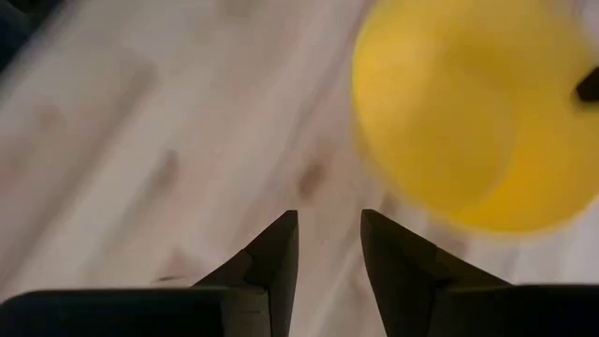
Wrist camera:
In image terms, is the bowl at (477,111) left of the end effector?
nope
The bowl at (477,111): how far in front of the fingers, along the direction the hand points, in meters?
0.068 meters
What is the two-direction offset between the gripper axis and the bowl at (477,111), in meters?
0.082 meters right / 0.028 meters up
